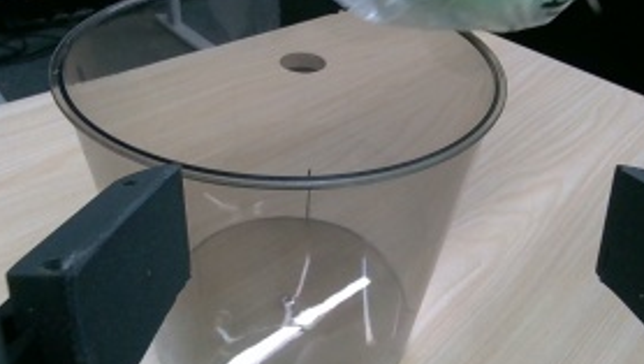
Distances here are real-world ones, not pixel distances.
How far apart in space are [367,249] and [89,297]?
10.9 centimetres

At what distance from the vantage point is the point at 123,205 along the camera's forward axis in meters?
0.075

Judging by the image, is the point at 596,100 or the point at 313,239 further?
the point at 596,100

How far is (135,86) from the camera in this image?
8.52 inches

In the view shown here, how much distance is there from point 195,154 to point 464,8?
0.143 m

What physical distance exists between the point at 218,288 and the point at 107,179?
0.050 metres

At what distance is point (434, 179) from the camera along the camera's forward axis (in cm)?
15.2

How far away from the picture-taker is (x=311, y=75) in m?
0.258

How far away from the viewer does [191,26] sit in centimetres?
23.7

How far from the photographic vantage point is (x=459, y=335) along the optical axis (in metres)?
0.284

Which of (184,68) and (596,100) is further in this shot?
(596,100)

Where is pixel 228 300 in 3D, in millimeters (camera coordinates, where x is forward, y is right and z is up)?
(177, -32, -40)

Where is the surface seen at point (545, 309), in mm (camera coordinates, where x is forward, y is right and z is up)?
(299, 135, -76)

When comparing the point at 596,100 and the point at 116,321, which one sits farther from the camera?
the point at 596,100

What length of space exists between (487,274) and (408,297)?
0.434 feet

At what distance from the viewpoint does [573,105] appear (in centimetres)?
49.1

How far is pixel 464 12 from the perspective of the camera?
0.616ft
